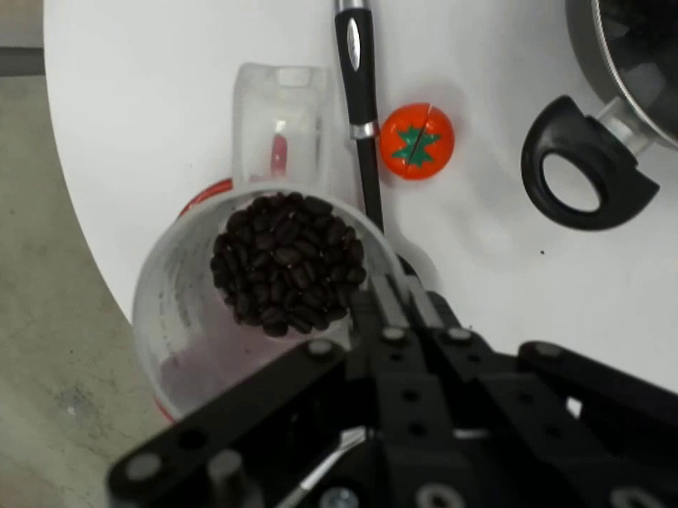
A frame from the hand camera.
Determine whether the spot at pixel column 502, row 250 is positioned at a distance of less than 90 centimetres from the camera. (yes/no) yes
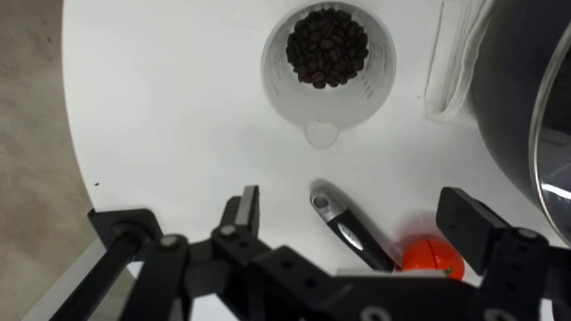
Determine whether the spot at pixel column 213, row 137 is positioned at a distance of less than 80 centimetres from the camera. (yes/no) yes
